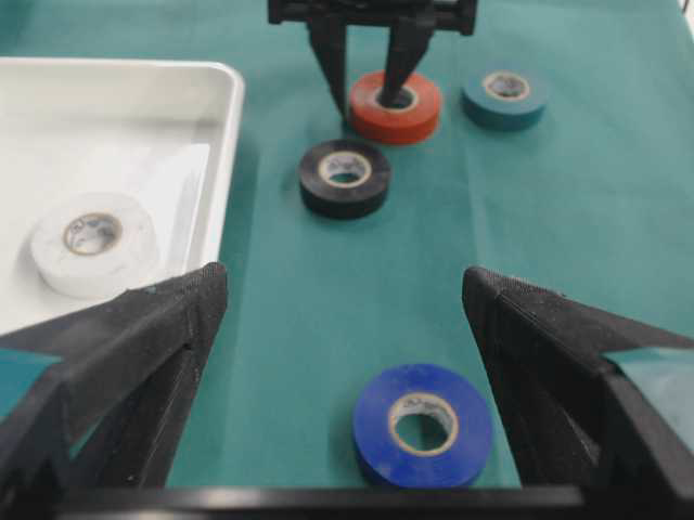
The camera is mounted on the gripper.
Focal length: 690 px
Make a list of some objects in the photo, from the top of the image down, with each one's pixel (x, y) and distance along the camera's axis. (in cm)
blue tape roll: [503, 99]; 55.8 cm
white tray: [163, 135]; 54.1 cm
black tape roll: [345, 179]; 50.9 cm
white tape roll: [101, 245]; 45.0 cm
blue tape roll: [442, 393]; 38.4 cm

